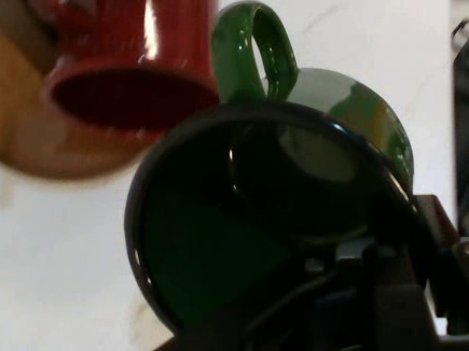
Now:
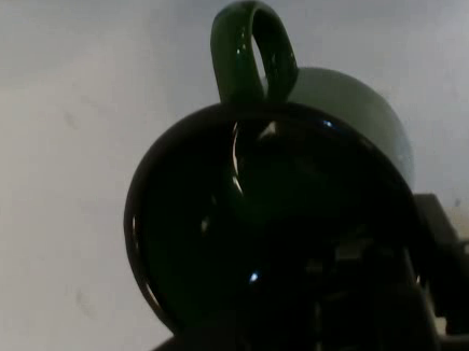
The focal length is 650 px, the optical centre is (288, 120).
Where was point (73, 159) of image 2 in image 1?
out of view
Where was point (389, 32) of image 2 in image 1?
[45, 319]
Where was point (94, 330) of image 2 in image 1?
out of view
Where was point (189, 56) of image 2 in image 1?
out of view
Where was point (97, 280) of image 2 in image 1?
out of view
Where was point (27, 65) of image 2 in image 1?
out of view
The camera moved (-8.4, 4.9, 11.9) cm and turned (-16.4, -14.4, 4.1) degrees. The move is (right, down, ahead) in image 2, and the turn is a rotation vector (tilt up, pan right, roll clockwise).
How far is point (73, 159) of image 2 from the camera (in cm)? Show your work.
Match in image 1: out of view, so can't triangulate
Depth: about 35.8 cm
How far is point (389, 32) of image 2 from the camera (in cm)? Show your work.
Match in image 1: (45, 319)
Lens distortion: small
With the camera's turn undone = (45, 319) rotated by (16.4, 14.4, -4.1) degrees = (233, 130)
Shift in x = 233 - 389 = -156 px
Pixels from centre = 233 - 288 = -55 px
Depth = (focal length * move right - pixels from centre * move ahead) / shift = (650 * (-8.4) - (-55) * 11.9) / (-156) = (-5460 - (-654.5)) / (-156) = -4805.5 / (-156) = 30.8 cm
